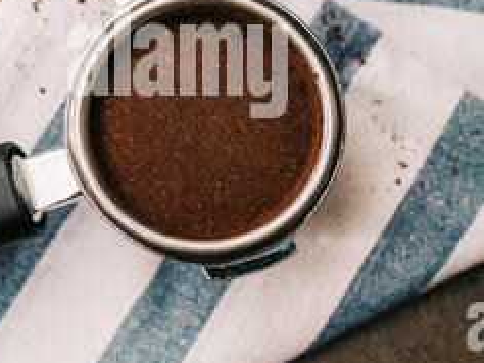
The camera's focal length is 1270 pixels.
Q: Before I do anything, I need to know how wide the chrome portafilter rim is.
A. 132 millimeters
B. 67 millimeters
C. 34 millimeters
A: B.
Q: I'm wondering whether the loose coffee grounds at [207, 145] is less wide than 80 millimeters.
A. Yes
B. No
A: A.
